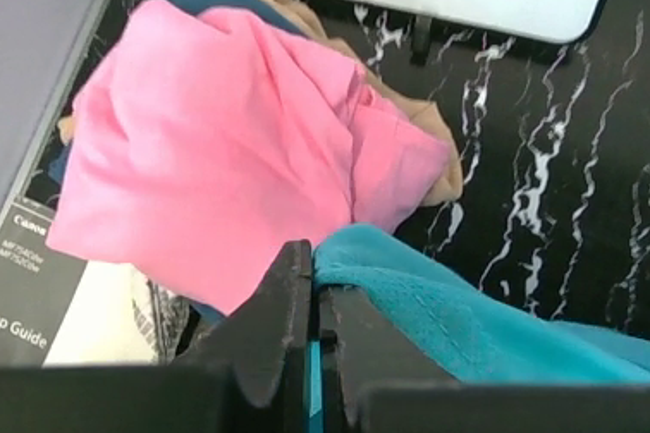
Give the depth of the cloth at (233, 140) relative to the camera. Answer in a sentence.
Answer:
The cloth at (233, 140) appears at a camera distance of 46.6 centimeters.
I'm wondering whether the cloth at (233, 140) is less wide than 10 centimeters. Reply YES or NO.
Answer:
NO
